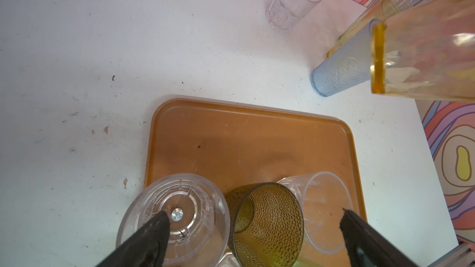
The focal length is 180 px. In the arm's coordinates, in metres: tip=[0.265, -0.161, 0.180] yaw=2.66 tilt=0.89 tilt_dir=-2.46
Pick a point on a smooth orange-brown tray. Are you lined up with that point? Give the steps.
Smooth orange-brown tray: at (238, 145)
Where the gripper would land if lowered vertically: (198, 202)
Error right in the picture ≈ 0.055 m
Error up in the picture ≈ 0.075 m
Picture right, in the arm's axes = (cos(yaw), sin(yaw)) = (cos(2.66), sin(2.66)) = (-0.886, 0.463)
Picture up, in the arm's axes = (-sin(yaw), cos(yaw)) = (-0.463, -0.886)
Move = error right · picture right + error up · picture up = 0.055 · (-0.886, 0.463) + 0.075 · (-0.463, -0.886) = (-0.083, -0.041) m
Target = tip + move = (0.265, -0.161) + (-0.083, -0.041) = (0.182, -0.202) m
Distance to move = √((-0.083)² + (-0.041)²) = 0.093 m
Lined up (within 0.02 m)? 0.093 ≥ 0.02, so no
